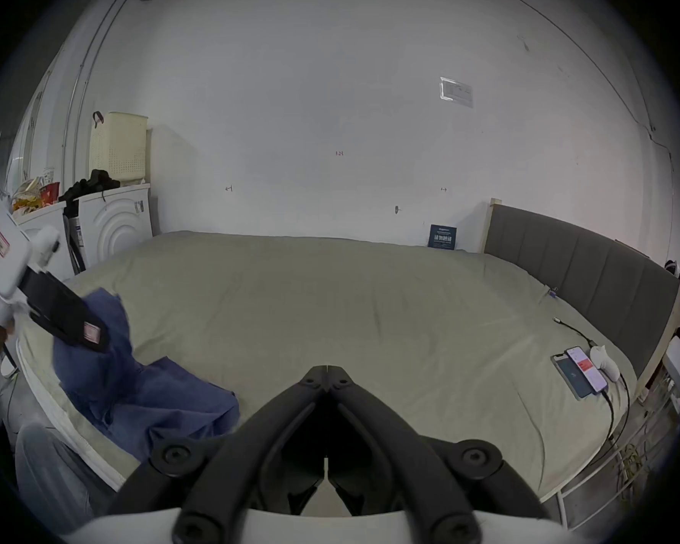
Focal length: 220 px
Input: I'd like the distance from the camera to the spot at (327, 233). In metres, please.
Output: 1.208
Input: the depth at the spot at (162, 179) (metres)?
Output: 1.067
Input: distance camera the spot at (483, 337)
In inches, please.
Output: 16.0
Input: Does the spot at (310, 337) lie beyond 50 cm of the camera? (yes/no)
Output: no
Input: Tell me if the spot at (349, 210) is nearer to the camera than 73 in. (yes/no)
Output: yes
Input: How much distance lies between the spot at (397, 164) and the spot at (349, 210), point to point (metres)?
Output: 0.371
